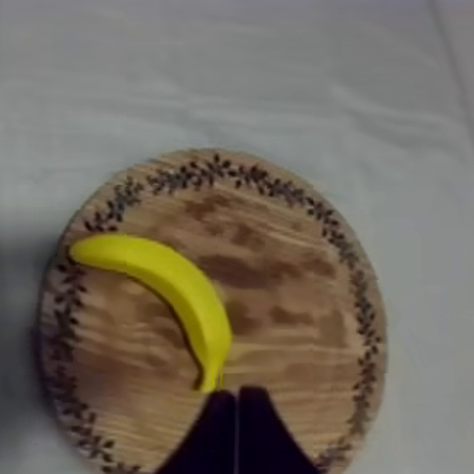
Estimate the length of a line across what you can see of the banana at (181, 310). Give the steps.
Actual size ≈ 12.4 cm
Edges: (108, 235), (227, 357)
Apparent size = √((227 − 108)² + (357 − 235)²) = 170 px
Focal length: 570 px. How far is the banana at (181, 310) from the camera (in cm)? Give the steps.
Depth = focal length × actual size / apparent size = 570 × 12.4 / 170 = 41.6 cm
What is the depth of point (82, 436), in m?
0.366
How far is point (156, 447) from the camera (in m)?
0.395
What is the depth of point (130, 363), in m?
0.401
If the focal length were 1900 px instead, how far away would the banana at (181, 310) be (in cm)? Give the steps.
Depth = focal length × actual size / apparent size = 1900 × 12.4 / 170 = 138.6 cm
